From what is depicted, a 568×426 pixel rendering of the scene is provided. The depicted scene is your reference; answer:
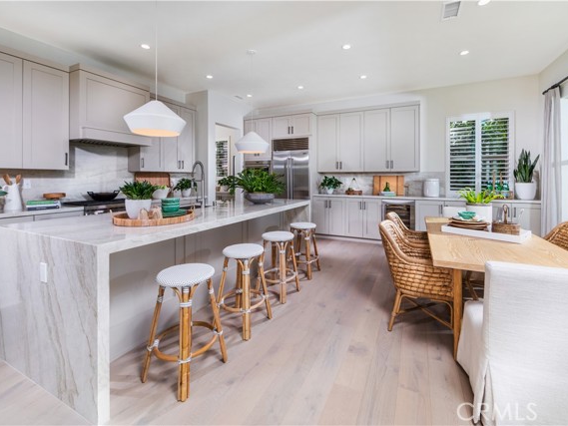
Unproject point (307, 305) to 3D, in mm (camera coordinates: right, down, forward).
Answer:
(237, 901, 2783)

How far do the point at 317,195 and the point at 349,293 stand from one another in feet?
10.3

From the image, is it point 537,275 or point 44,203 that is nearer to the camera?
point 537,275

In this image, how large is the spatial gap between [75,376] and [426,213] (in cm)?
493

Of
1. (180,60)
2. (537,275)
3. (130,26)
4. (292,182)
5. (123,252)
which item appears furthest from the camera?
(292,182)

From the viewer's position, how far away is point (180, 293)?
1.63 meters

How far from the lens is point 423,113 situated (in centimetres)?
521

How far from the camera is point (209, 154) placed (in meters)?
5.39

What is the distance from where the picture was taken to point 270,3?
106 inches

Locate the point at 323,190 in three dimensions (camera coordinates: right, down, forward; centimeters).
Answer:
(86, -49, 611)

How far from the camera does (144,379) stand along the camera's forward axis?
1.73 metres

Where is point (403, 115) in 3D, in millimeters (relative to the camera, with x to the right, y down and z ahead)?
(2215, -1804, 5219)

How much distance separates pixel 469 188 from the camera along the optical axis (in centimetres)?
492

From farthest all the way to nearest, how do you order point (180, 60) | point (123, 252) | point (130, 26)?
point (180, 60) > point (130, 26) > point (123, 252)

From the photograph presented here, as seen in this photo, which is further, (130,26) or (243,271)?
(130,26)

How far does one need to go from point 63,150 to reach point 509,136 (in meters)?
6.51

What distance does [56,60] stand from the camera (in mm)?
3710

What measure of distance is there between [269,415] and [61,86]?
4176 mm

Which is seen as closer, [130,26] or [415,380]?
[415,380]

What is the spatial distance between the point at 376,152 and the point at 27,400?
5497 mm

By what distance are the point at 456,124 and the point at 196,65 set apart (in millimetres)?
4459

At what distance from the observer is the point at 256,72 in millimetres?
4451

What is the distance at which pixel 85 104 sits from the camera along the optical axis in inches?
143
